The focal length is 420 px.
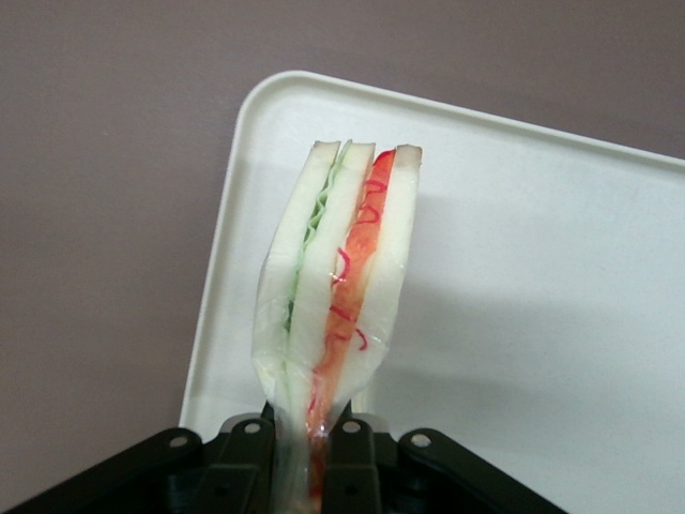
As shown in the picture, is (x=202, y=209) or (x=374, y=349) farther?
(x=202, y=209)

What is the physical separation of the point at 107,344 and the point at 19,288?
0.217ft

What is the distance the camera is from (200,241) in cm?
25.6

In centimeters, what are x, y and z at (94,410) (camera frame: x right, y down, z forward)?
(-16.5, 9.8, 27.2)

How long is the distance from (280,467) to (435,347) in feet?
0.507

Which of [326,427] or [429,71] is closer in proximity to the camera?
[326,427]

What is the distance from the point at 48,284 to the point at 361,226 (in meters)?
0.233

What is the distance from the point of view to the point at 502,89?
0.237 metres

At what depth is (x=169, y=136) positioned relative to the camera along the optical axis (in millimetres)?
250

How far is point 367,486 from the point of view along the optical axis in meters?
0.087

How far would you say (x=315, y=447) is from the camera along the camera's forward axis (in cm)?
11.8

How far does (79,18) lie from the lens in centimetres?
24.4

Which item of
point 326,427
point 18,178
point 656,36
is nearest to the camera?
point 326,427

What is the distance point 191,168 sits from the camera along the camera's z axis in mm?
251

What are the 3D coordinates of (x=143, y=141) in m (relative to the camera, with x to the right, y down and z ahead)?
(-0.122, -0.073, 0.251)

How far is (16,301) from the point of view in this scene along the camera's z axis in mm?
266

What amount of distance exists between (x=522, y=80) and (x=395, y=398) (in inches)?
7.99

